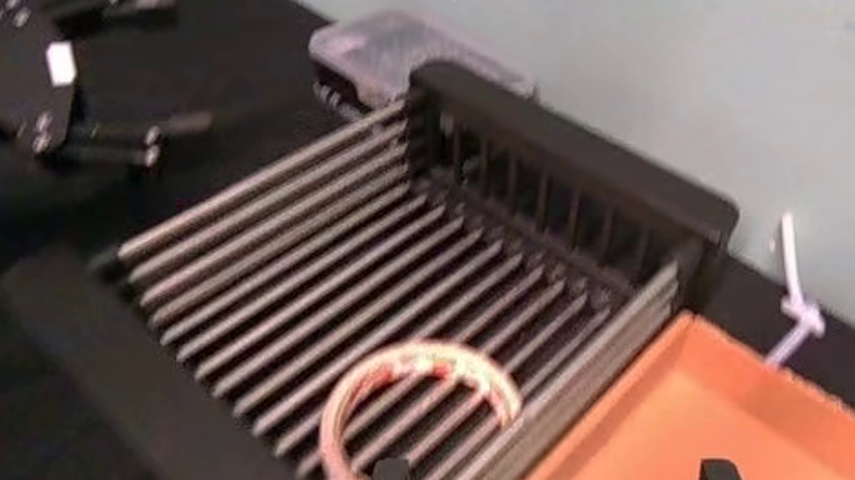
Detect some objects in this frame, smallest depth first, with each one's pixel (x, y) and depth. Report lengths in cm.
white cable tie: [806, 315], 40.8 cm
clear plastic container: [377, 55], 51.6 cm

